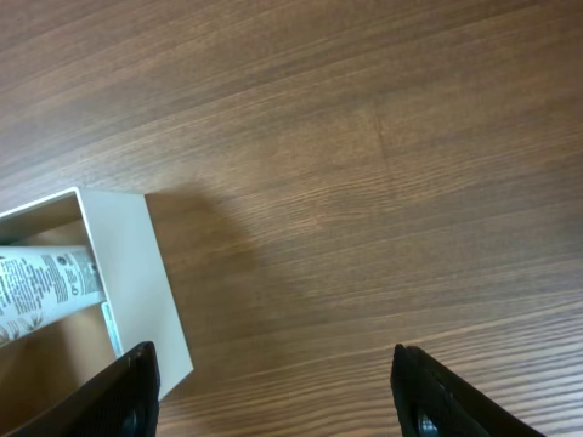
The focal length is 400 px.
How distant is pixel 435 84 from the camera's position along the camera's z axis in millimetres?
357

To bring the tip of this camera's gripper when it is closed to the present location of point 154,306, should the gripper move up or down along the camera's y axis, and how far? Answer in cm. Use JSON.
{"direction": "down", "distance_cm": 4.6}

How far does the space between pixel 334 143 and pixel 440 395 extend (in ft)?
1.043

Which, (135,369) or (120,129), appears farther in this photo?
(120,129)

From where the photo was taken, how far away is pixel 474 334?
1.151ft

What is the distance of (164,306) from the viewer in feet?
1.227

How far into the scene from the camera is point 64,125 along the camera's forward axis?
0.418 metres

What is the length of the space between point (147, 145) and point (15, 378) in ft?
0.904

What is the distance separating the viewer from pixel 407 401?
0.086m

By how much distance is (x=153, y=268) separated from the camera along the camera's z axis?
0.374 metres

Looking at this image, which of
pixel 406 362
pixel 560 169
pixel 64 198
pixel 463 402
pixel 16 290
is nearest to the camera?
pixel 463 402

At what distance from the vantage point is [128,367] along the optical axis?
0.076 meters

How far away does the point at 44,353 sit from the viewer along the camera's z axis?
41.9 centimetres

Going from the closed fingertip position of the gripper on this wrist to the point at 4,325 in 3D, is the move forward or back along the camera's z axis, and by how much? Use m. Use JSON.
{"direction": "forward", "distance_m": 0.144}

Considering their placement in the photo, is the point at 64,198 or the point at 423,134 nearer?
the point at 64,198

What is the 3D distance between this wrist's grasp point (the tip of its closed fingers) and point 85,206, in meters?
0.264

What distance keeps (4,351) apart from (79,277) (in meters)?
0.181

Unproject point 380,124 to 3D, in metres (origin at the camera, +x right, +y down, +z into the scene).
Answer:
(0.082, -0.087, 0.364)

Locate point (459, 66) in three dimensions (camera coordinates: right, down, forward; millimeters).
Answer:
(151, -137, 354)

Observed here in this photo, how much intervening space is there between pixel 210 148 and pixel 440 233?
23.2 centimetres

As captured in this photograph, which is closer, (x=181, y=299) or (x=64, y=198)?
(x=64, y=198)

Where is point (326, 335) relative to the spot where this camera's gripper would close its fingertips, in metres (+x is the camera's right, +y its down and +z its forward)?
(0.034, 0.076, 0.277)

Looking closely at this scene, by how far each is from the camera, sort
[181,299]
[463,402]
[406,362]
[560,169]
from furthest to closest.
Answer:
[181,299], [560,169], [406,362], [463,402]

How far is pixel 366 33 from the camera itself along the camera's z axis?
1.204 ft

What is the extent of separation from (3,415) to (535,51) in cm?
59.8

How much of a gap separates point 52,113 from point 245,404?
1.209 feet

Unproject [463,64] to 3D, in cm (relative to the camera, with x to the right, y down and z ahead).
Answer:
(15.4, -13.8, 35.3)
